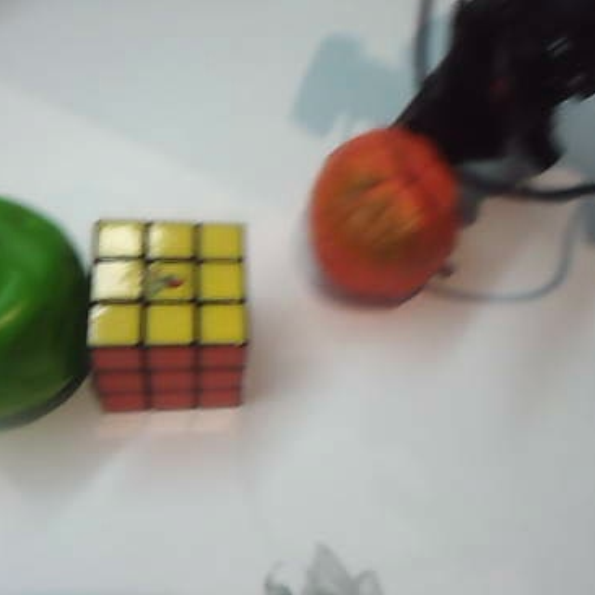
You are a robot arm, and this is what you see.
If this photo were mirrored left to right, would the cube near (169, 329) end up on the left half? no
A curtain drawn sideways across the camera's view hides the orange fruit near (382, 210) sooner than the cube near (169, 329). Was it drawn from the right or left? right
